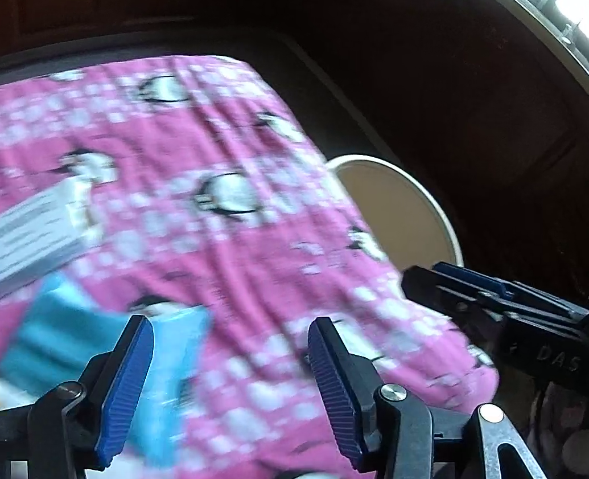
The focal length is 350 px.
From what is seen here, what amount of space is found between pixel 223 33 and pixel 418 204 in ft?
3.984

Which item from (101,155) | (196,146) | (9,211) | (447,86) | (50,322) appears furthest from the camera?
(447,86)

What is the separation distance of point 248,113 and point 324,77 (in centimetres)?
122.7

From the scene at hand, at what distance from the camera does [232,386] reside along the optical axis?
202 millimetres

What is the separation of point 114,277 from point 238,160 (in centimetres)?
14.5

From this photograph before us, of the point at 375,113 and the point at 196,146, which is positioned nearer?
the point at 196,146

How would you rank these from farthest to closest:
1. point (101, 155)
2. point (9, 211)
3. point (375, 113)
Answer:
point (375, 113), point (101, 155), point (9, 211)

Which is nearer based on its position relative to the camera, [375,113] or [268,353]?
[268,353]

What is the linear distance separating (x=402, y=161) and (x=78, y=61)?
1.232 metres

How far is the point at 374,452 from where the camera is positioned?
0.065 meters

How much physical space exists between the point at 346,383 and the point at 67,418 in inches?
2.65

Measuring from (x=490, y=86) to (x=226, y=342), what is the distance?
1.061 metres

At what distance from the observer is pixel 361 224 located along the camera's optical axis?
0.324 metres

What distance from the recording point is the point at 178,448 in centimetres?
16.6

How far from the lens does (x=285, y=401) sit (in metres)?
0.206

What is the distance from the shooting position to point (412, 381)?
0.722 feet

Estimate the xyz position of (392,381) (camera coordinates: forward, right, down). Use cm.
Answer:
(21.8, 7.0, 9.4)

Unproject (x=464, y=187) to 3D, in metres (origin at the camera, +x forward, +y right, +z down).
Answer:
(1.068, 0.574, -0.168)

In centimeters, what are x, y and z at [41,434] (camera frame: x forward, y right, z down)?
(4.9, -4.9, 4.1)

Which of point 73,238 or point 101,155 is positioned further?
point 101,155

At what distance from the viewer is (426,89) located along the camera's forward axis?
41.61 inches

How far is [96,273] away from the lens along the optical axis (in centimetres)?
20.1

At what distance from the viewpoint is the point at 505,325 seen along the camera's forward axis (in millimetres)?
118
